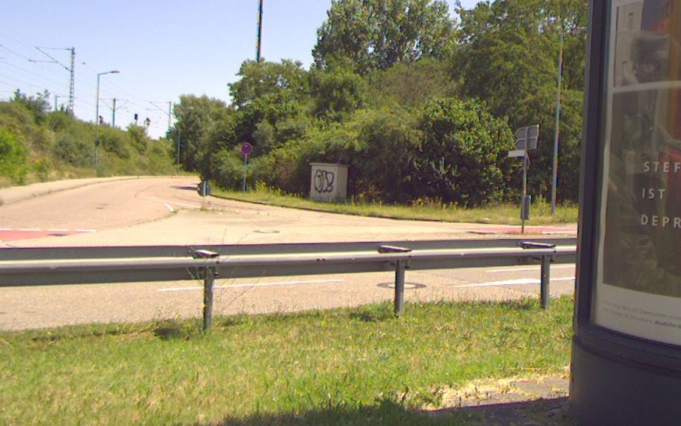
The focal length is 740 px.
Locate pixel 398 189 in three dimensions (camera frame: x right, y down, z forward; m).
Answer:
(3.02, -1.14, 37.83)

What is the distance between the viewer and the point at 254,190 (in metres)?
41.9

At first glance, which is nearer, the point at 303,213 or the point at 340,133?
the point at 303,213

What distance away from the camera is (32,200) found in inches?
1147

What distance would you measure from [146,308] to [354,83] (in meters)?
41.6

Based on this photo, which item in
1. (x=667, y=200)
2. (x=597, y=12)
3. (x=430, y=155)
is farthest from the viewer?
(x=430, y=155)

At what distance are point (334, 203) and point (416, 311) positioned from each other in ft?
90.9

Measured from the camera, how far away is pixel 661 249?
3468mm

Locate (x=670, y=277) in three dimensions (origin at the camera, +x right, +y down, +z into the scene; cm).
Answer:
(158, 30, 346)

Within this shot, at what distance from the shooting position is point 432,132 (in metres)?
37.8

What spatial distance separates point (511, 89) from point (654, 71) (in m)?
39.1

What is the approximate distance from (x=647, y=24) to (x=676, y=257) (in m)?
1.09

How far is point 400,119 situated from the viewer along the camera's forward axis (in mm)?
38286

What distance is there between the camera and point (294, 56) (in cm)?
5789

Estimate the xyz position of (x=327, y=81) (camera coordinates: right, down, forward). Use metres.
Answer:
(-0.83, -8.41, 49.45)

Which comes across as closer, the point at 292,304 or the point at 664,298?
the point at 664,298

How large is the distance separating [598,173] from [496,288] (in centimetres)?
724

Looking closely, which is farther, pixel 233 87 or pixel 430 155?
pixel 233 87

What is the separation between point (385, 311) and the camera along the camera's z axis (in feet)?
25.1

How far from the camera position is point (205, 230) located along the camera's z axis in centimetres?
2091

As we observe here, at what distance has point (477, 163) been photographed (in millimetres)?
37712

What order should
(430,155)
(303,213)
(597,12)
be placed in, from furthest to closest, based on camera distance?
(430,155) → (303,213) → (597,12)

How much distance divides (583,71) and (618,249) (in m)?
0.98
